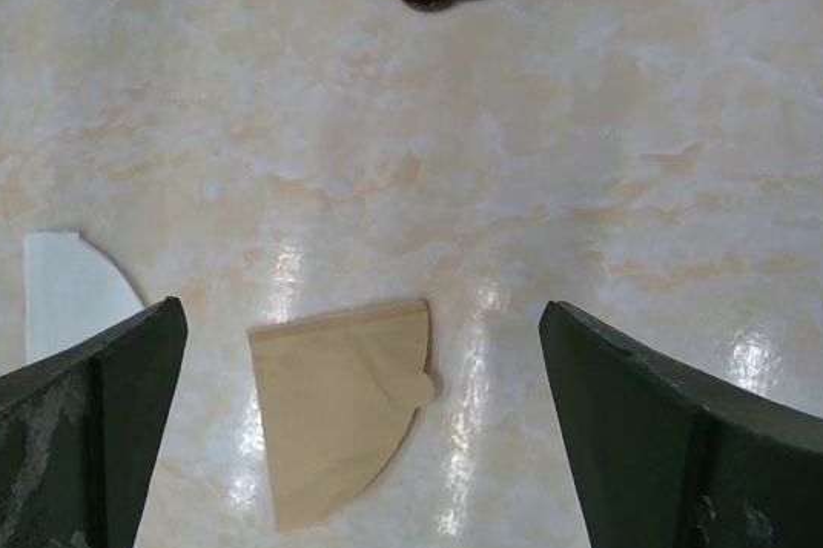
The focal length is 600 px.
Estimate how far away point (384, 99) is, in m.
0.358
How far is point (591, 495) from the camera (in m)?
0.117
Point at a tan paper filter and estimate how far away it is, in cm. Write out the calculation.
Location: (341, 381)
Edges: (337, 315), (362, 489)
Apparent size = √((362 − 337)² + (489 − 315)²) = 176 px
True size ≈ 9.7 cm
Depth = focal length × true size / apparent size = 600 × 9.7 / 176 = 33.1 cm
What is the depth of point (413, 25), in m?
0.357
